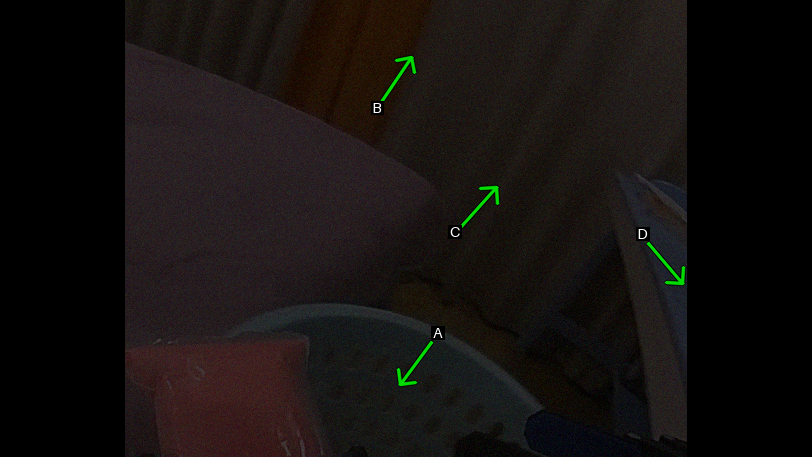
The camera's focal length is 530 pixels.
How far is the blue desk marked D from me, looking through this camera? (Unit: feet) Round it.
3

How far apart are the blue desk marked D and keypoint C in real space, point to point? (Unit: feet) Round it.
3

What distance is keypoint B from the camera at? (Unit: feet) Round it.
6

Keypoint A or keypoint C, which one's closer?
keypoint A

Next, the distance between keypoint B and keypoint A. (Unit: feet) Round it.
5

